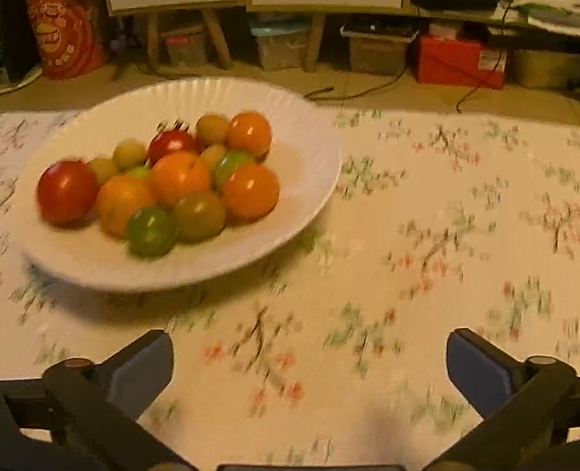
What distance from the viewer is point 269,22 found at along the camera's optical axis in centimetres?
111.7

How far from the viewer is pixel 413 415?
0.642 ft

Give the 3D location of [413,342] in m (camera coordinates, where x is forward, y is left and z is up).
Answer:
(0.224, -0.060, -0.052)

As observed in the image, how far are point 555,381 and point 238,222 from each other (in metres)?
0.21

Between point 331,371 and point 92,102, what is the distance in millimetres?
1164

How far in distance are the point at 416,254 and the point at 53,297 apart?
8.46 inches

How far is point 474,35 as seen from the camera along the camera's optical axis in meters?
1.03

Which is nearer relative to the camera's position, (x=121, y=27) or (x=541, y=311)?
(x=541, y=311)

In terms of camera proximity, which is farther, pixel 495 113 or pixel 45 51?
pixel 45 51

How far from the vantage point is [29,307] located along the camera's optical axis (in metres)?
0.26

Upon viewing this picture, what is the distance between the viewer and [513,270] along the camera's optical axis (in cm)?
24.9

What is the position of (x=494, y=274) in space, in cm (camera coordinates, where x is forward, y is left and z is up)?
(24.9, -11.3, -2.2)

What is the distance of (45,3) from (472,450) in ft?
4.83

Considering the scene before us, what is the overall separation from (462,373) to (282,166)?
209 millimetres

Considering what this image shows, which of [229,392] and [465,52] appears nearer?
[229,392]

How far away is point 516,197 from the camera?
0.958 feet

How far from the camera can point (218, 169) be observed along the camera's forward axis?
28.5cm

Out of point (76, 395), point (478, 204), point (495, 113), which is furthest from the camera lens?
point (495, 113)

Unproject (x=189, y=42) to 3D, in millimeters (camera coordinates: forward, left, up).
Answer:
(1190, 273, 515)

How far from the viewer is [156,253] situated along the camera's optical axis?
0.802ft

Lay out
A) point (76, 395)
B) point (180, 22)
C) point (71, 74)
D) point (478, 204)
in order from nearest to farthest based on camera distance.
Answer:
point (76, 395) < point (478, 204) < point (180, 22) < point (71, 74)

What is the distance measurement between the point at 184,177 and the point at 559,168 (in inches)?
10.41

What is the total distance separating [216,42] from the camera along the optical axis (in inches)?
46.06
